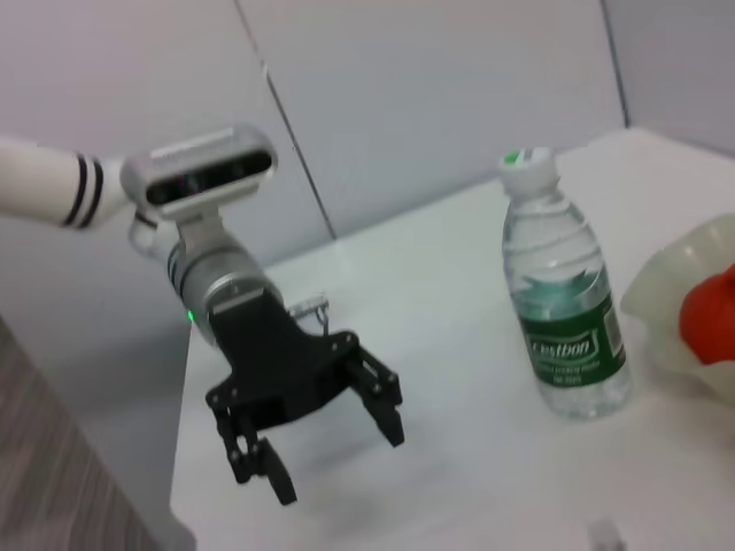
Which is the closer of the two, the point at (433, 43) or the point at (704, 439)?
The point at (704, 439).
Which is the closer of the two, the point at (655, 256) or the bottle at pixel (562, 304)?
The bottle at pixel (562, 304).
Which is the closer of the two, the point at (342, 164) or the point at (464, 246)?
The point at (464, 246).
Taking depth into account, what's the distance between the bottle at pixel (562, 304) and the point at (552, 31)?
20.5 inches.
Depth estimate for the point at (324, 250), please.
33.4 inches.
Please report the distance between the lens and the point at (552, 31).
32.2 inches.
